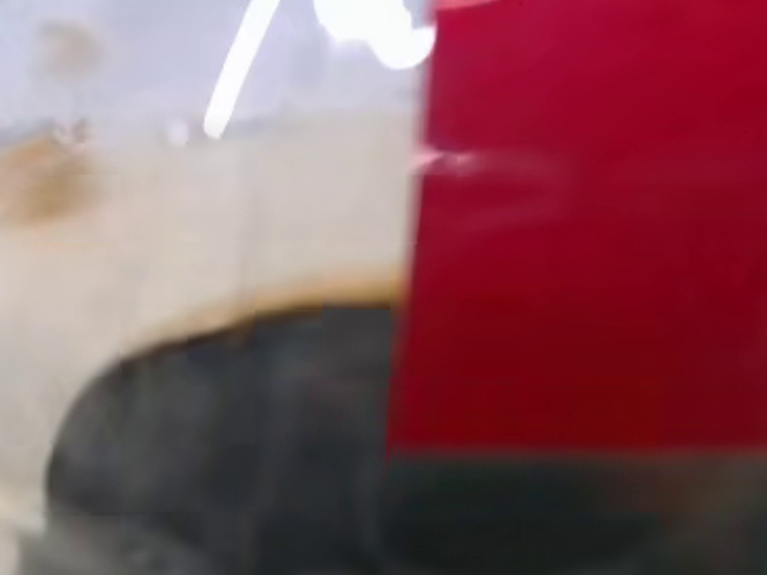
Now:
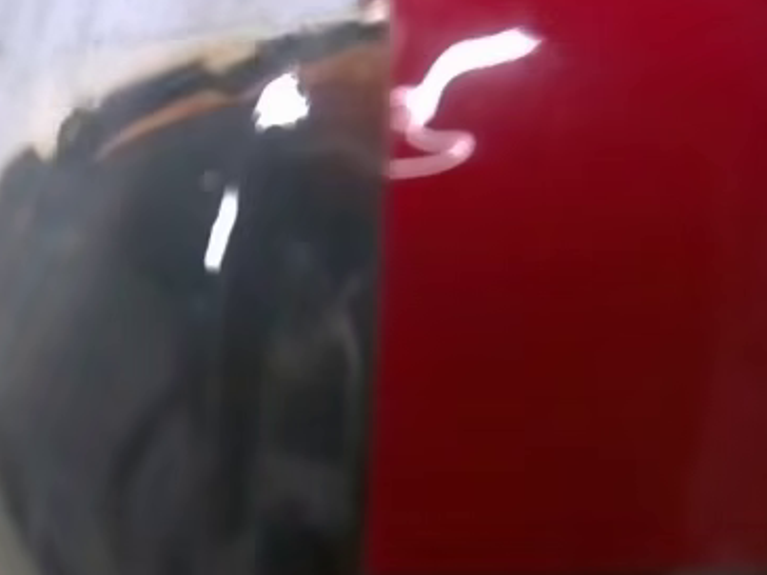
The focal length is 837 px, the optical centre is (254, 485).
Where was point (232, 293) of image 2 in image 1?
moved
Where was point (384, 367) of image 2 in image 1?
on the gripper
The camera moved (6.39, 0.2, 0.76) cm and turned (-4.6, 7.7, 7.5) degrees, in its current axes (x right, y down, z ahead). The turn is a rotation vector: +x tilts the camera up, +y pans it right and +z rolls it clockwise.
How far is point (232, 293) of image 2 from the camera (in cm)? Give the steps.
In image 1: it moved, so can't triangulate
Depth ≈ 7.6 cm
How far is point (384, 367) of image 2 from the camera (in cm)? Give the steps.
In image 1: it moves with the camera, so can't triangulate
Depth ≈ 7.8 cm
